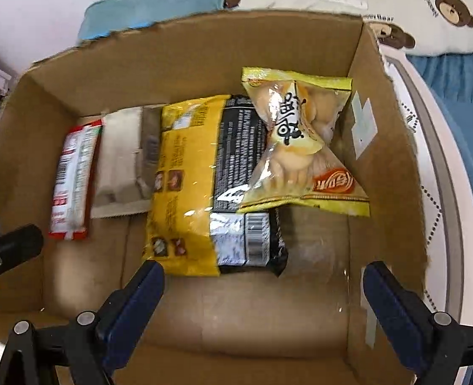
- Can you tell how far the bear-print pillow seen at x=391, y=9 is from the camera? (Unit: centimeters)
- 51.9cm
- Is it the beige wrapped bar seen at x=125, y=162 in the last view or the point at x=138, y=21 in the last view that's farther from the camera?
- the point at x=138, y=21 in the last view
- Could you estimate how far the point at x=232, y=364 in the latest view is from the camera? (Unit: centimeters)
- 15.7cm
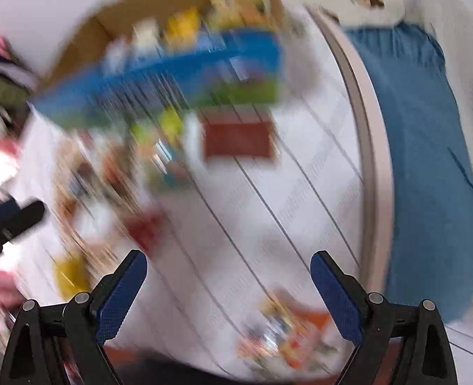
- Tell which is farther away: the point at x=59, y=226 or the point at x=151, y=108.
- the point at x=59, y=226
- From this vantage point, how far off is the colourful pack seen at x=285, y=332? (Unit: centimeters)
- 20.0cm
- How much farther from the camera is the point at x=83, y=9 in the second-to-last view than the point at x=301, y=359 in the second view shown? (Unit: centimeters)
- 60.8cm
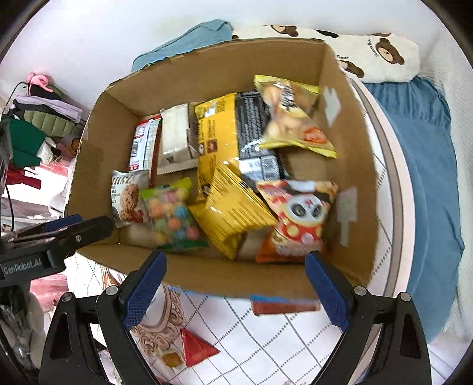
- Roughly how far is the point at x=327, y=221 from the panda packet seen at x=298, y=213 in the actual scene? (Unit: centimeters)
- 4.8cm
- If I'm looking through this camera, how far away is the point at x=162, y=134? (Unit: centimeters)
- 23.8cm
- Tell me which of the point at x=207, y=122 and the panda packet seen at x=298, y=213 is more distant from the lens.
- the point at x=207, y=122
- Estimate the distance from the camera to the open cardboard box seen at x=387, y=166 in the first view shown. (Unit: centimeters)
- 12.3cm
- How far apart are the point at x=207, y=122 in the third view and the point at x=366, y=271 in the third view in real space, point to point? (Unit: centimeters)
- 21.9cm
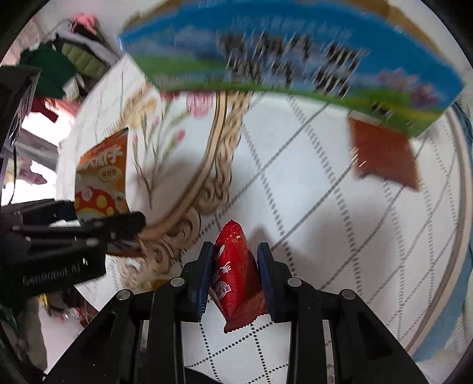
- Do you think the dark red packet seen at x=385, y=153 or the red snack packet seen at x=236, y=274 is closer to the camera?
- the red snack packet
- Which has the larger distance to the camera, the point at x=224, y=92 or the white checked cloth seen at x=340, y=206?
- the point at x=224, y=92
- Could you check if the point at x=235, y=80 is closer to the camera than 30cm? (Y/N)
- Y
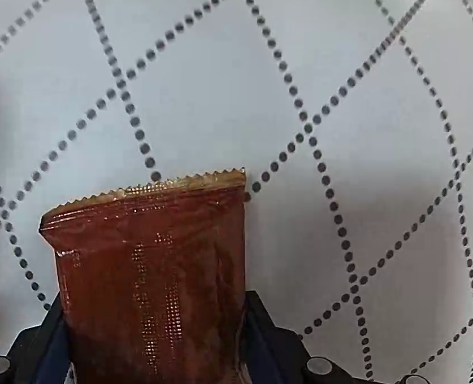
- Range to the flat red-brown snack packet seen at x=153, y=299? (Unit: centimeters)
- 9.2cm
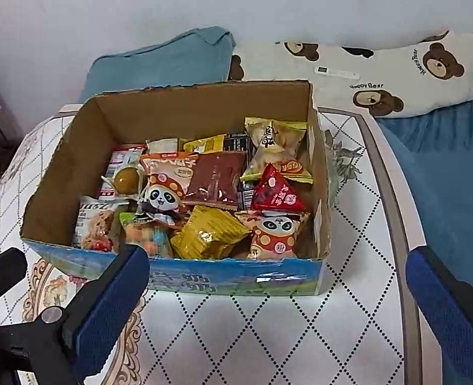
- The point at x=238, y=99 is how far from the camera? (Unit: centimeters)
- 38.3cm
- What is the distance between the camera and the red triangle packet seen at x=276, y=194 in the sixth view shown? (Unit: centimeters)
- 32.4cm
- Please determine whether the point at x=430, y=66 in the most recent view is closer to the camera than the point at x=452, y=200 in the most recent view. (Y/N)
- N
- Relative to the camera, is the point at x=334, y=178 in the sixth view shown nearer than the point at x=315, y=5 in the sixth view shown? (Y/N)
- Y
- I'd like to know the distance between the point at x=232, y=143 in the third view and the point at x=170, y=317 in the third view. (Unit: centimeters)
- 25.3cm
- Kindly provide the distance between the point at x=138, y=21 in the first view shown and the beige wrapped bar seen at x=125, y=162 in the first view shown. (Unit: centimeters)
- 80.7cm
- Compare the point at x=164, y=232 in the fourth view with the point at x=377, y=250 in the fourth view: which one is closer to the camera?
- the point at x=377, y=250 in the fourth view
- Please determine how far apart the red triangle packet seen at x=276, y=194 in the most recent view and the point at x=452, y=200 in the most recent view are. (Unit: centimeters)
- 58.4cm
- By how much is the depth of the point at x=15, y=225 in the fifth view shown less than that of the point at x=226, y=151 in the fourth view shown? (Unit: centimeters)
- 9.0cm
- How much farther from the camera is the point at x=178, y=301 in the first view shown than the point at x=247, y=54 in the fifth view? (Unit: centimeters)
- 8.4cm
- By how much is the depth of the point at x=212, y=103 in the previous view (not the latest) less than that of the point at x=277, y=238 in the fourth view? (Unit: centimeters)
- 6.2cm
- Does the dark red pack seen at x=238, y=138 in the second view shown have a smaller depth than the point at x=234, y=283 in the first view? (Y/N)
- N
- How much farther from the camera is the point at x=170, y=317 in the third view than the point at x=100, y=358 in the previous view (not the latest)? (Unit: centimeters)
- 13.3cm
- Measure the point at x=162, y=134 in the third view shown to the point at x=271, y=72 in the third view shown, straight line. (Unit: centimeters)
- 17.3cm
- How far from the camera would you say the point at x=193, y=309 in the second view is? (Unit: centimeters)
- 22.3cm
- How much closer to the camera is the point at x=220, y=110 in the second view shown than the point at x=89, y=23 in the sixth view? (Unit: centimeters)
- 84.9cm
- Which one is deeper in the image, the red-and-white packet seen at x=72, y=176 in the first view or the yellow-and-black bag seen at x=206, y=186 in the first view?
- the red-and-white packet
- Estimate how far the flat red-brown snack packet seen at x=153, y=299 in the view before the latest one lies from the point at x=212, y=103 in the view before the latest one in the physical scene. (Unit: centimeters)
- 5.9cm
